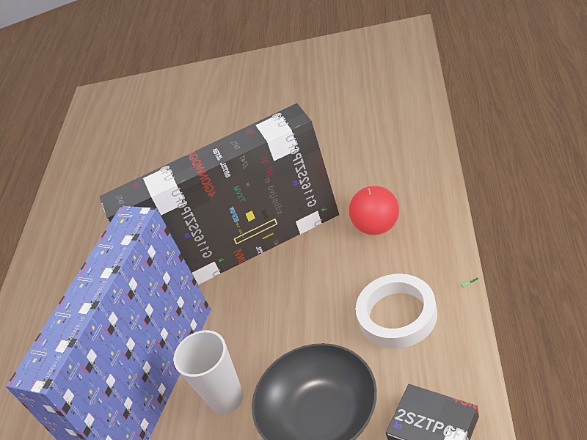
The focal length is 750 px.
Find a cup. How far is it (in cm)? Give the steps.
Location: (215, 380)
Edges: (194, 388), (229, 356)
Size in pixels = √((229 - 194)² + (388 - 356)²) = 47 px
Real size ≈ 5.7 cm
Depth = focal length · real size / size in pixels = 750 · 5.7 / 47 = 91.0 cm
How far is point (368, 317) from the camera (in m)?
0.986
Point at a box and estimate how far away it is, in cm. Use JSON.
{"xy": [238, 193], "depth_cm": 106.0}
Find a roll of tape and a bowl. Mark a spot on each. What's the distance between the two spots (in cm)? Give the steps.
Roll of tape: at (404, 333), depth ≈ 95.6 cm
Bowl: at (315, 395), depth ≈ 94.9 cm
Gap in the image plane ≈ 13.8 cm
Depth gap = 95.6 - 94.9 = 0.7 cm
Straight-line distance = √(gap in the image plane² + depth gap²) = √(13.8² + 0.7²) = 13.8 cm
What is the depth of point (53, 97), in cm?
336.5
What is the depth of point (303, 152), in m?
1.062
